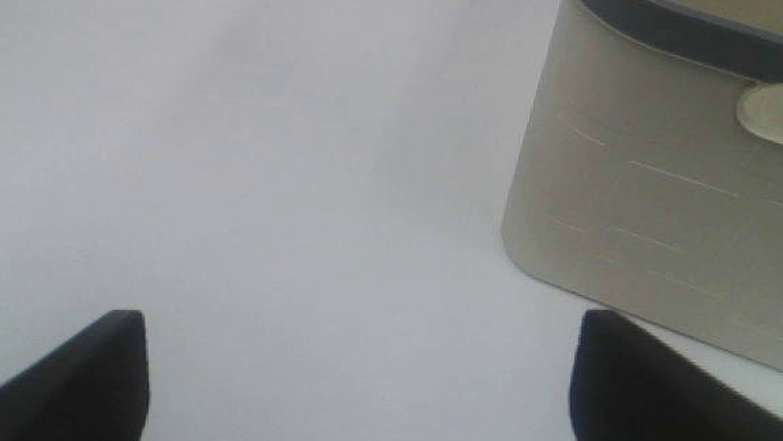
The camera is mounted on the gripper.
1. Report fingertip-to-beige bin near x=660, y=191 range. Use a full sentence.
The Euclidean distance from the gripper fingertips to the beige bin near x=660, y=191 is 24.3 centimetres.
